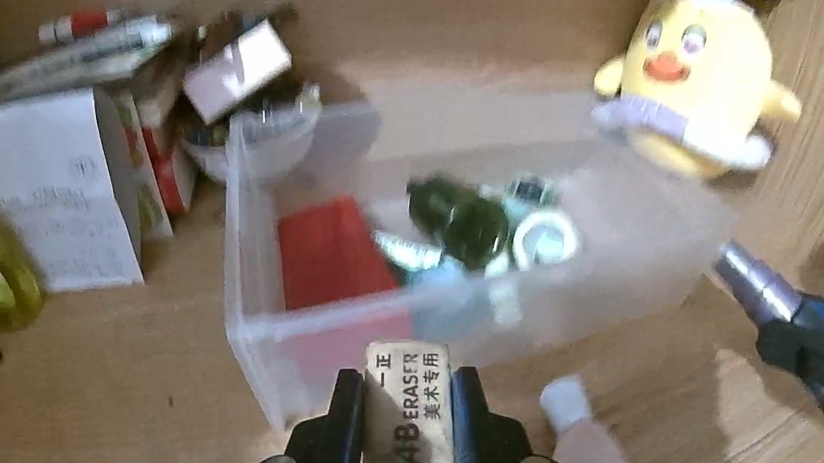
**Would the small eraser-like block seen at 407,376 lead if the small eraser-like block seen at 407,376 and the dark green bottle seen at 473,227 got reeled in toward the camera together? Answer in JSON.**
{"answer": "yes"}

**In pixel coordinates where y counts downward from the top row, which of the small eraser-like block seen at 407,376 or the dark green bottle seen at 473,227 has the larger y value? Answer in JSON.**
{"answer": "the small eraser-like block"}

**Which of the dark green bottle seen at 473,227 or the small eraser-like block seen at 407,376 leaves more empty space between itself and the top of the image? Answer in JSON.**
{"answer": "the small eraser-like block"}

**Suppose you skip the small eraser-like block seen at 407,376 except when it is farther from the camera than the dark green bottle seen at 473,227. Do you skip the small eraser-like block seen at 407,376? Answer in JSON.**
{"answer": "yes"}

